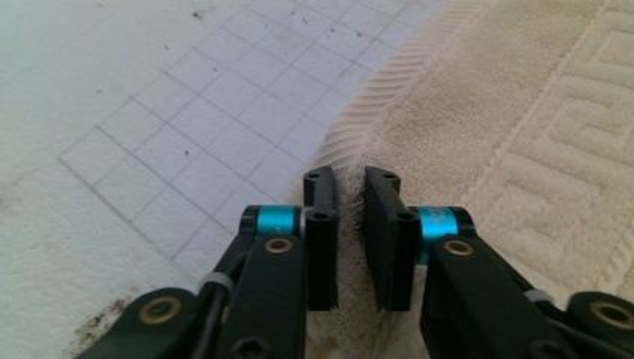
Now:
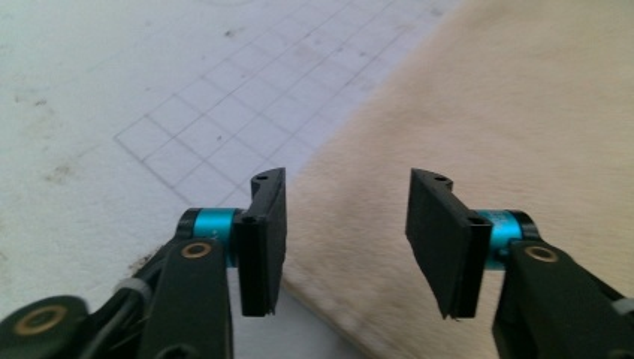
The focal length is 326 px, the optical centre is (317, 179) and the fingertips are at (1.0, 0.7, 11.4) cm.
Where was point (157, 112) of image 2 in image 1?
[111, 122]
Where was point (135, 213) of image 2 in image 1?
[84, 257]
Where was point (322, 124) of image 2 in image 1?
[312, 129]
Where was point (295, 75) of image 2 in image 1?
[278, 66]
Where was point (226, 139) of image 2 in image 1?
[195, 155]
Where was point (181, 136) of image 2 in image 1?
[140, 153]
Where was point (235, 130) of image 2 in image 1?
[206, 142]
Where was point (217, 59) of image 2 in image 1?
[183, 48]
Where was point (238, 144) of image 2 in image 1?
[210, 160]
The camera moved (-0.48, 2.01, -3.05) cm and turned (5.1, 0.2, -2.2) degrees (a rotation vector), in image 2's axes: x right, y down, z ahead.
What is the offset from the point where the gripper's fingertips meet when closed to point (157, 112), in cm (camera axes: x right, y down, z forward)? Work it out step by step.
In image 1: (111, 122)
Lens distortion: small
Without the rotation = (111, 122) rotated by (-5.1, -0.2, 2.2) degrees = (114, 144)
Parallax in x = 114 - 157 = -43 px
Pixels from centre = 114 - 317 = -203 px
Depth = (focal length * move right - pixels from centre * move ahead) / parallax = (326 * (-0.48) - (-203) * (-3.05)) / (-43) = (-156.48 - 619.15) / (-43) = -775.63 / (-43) = 18.0 cm
Right of the camera = (x - centre x) * depth / focal length = (157 - 317) * 18.0 / 326 = -8.8 cm
Down from the camera = (y - centre y) * depth / focal length = (112 - 179) * 18.0 / 326 = -3.7 cm
Offset = (right, down, depth) - fingertips = (-8.8, -3.7, 18.0) - (1.0, 0.7, 11.4) = (-9.8, -4.4, 6.6) cm
Between the fingers? no
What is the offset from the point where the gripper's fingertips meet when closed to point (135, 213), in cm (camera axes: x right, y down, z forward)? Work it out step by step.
In image 1: (84, 257)
Lens distortion: small
Without the rotation = (84, 257) rotated by (-5.1, -0.2, 2.2) degrees = (73, 279)
Parallax in y = 279 - 213 = 66 px
Pixels from centre = 279 - 179 = 100 px
Depth = (focal length * move down - pixels from centre * move ahead) / parallax = (326 * 2.01 - 100 * (-3.05)) / 66 = (655.26 - (-305)) / 66 = 960.26 / 66 = 14.5 cm
Right of the camera = (x - centre x) * depth / focal length = (135 - 317) * 14.5 / 326 = -8.1 cm
Down from the camera = (y - centre y) * depth / focal length = (213 - 179) * 14.5 / 326 = 1.5 cm
Offset = (right, down, depth) - fingertips = (-8.1, 1.5, 14.5) - (1.0, 0.7, 11.4) = (-9.1, 0.8, 3.1) cm
Between the fingers? no
